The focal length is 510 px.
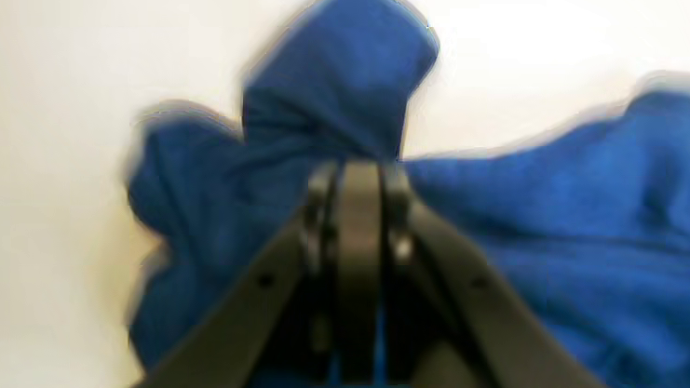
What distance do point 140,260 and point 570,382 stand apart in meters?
0.29

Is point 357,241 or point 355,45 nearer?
point 357,241

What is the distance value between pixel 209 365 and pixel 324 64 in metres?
0.24

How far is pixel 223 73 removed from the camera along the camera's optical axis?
0.31 meters

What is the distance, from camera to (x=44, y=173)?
32.6 centimetres

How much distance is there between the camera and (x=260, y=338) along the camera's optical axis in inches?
2.82

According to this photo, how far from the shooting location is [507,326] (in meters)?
0.07

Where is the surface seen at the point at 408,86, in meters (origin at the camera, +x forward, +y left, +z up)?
(0.280, -0.035, 0.057)

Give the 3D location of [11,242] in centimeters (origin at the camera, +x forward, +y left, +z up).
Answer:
(32.7, 20.8, -3.1)

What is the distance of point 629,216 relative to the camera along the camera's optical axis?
0.25 m

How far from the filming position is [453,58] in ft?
0.94

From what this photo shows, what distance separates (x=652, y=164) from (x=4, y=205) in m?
0.37

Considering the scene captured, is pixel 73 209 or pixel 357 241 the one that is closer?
pixel 357 241

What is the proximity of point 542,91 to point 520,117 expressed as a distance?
0.02 meters

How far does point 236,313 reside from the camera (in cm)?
7.7

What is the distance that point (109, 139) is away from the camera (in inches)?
12.57
